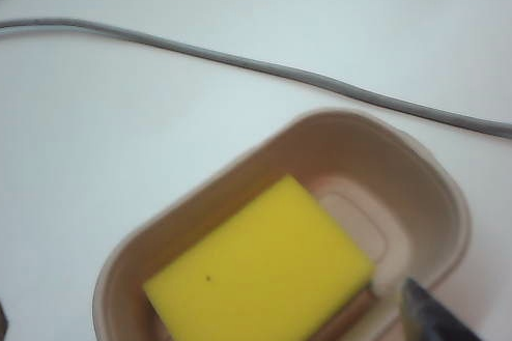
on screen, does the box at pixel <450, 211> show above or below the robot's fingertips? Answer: above
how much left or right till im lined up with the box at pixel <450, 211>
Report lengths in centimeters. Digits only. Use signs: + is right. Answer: 13.1
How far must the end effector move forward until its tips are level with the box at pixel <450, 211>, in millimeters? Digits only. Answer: 60
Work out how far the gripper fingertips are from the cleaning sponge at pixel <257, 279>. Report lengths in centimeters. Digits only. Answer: 3.7
